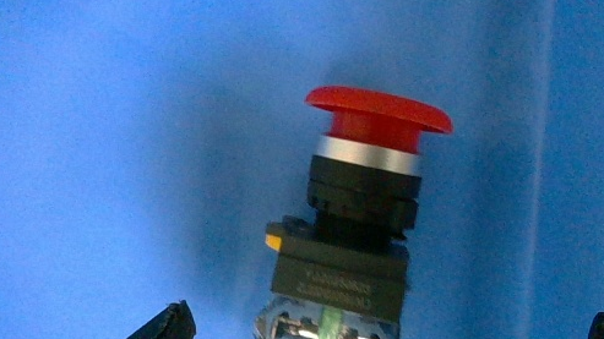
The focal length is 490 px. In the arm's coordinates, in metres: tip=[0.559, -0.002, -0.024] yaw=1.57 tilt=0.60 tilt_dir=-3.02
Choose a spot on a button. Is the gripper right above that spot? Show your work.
Button: pixel (343, 261)
Spot straight below the gripper: (379, 299)
Gap right in the image ≈ -0.008 m
Gap up in the image ≈ 0.009 m
Image right, in the arm's axes = (cos(yaw), sin(yaw)) = (cos(1.57), sin(1.57)) = (0.001, 1.000)
Image up, in the arm's axes = (-sin(yaw), cos(yaw)) = (-1.000, 0.001)
Move = gap right * image right + gap up * image up = -0.008 * (0.001, 1.000) + 0.009 * (-1.000, 0.001) = (-0.009, -0.008) m
Goal = tip + move = (0.559, -0.002) + (-0.009, -0.008) = (0.550, -0.010) m
Length of the move = sqrt((-0.009)^2 + (-0.008)^2) = 0.012 m
Lined up (within 0.02 m)? 0.012 < 0.02, so yes
